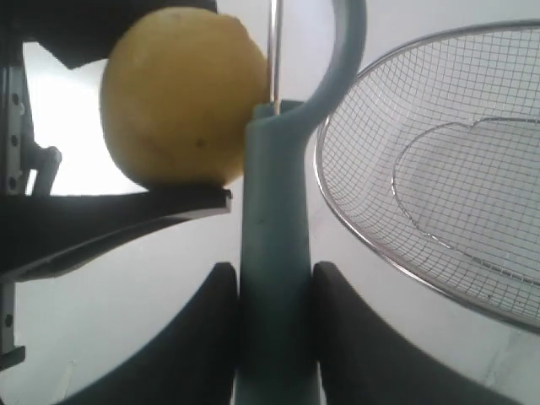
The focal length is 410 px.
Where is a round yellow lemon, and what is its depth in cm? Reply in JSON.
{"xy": [184, 79], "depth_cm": 11.9}
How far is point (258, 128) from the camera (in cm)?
11.3
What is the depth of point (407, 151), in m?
0.360
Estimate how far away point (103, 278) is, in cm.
44.0
